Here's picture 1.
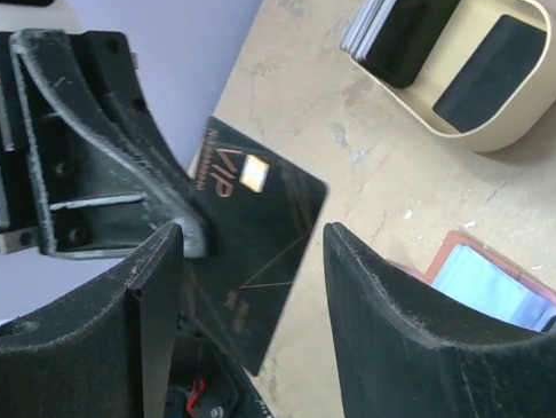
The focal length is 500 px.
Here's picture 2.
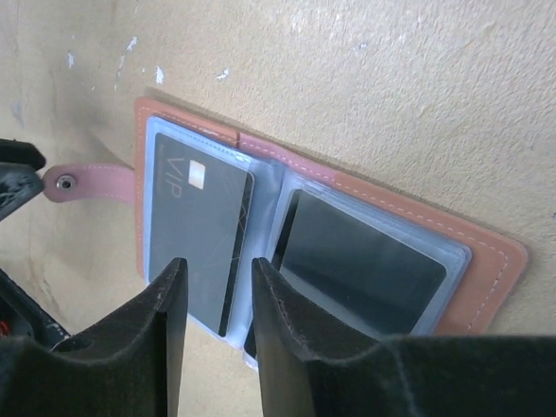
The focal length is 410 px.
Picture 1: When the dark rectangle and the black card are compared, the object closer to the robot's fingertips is the black card.
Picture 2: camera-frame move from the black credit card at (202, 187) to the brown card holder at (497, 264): 8.7 cm right, 2.7 cm down and 5.6 cm back
